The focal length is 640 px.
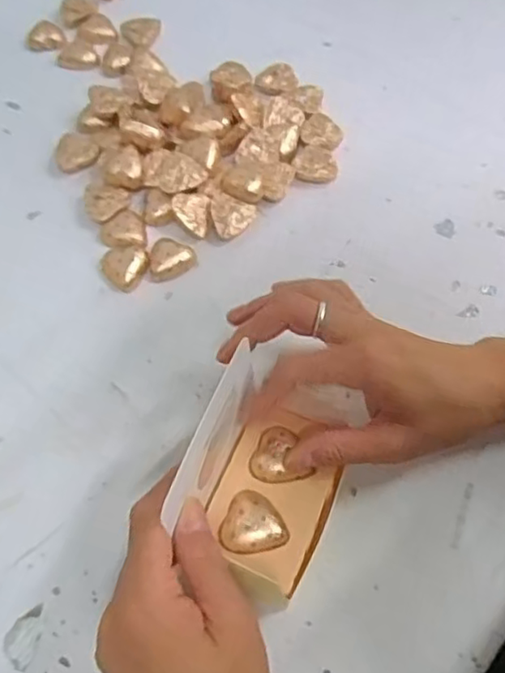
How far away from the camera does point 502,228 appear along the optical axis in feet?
1.52

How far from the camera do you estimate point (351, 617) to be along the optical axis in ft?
1.12

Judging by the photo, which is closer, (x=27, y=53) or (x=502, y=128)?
(x=502, y=128)

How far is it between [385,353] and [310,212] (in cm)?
18.6

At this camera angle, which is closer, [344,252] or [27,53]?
[344,252]

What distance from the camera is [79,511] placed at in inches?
14.46

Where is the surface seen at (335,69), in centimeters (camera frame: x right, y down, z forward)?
(7.0, -22.7, 54.3)

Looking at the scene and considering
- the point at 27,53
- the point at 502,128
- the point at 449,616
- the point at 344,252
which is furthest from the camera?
the point at 27,53

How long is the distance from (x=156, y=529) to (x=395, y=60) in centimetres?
45.7

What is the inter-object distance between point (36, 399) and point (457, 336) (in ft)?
0.90

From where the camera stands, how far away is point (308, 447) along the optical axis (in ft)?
1.08

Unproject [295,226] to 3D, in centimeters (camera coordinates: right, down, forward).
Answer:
(3.1, -8.0, 46.3)

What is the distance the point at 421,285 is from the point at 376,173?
0.10 m

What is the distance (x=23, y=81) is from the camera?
55.1 centimetres

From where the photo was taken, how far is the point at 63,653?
33.1 centimetres

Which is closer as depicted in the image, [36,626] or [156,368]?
[36,626]

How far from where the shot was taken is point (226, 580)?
28.1cm

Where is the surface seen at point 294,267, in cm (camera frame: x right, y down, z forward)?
(3.0, -4.9, 44.9)

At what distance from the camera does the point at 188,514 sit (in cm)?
29.3

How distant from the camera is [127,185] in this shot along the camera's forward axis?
18.67 inches

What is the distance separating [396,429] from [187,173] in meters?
0.25

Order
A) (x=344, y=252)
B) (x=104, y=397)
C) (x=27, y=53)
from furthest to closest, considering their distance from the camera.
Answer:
(x=27, y=53) > (x=344, y=252) > (x=104, y=397)

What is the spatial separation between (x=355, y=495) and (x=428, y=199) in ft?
0.77
